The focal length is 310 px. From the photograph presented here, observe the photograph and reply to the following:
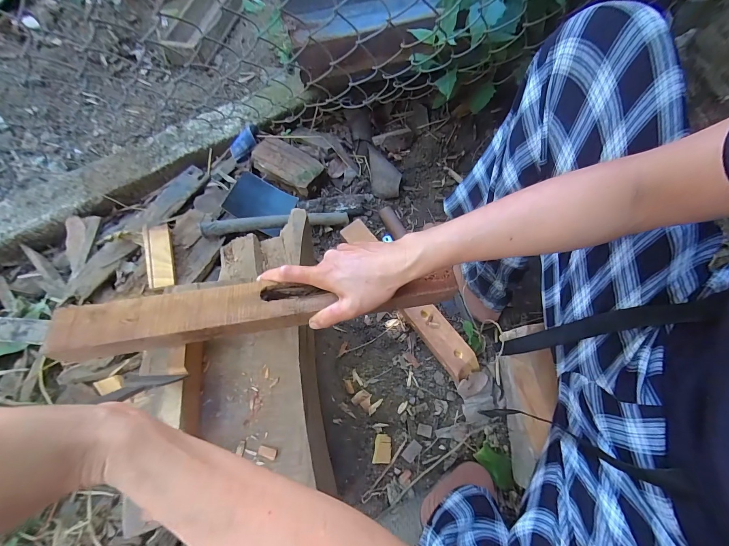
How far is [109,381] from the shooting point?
48.7cm

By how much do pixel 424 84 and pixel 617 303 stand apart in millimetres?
524

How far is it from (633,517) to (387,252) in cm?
32.4

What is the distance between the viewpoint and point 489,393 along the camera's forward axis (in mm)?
539

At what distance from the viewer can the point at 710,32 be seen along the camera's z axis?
52.4 cm

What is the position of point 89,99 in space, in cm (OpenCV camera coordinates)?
(-75.3, -47.5, 84.6)

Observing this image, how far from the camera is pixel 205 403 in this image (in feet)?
1.23

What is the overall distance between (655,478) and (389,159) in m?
0.67

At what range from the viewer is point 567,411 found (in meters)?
0.37

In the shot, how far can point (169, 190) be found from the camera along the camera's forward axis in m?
0.63

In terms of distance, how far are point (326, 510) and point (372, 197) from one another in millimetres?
605

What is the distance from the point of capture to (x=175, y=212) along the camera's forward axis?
24.26 inches

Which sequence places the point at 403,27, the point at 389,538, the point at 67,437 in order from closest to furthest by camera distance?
the point at 67,437, the point at 389,538, the point at 403,27

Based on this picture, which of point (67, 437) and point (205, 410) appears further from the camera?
point (205, 410)

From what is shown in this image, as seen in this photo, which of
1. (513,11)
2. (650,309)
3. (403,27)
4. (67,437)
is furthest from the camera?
(403,27)

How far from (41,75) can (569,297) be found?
4.474 ft

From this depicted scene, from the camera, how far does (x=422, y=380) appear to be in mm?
562

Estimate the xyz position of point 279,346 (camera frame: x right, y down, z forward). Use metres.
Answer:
(-0.110, 0.095, 0.401)

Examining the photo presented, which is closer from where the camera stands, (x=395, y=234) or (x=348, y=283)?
(x=348, y=283)

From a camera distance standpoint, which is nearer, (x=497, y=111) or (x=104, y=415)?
(x=104, y=415)

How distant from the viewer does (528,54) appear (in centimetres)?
57.9

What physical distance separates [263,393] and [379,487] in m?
0.29

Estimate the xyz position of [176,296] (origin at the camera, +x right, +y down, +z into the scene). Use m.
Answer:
(-0.201, 0.025, 0.331)
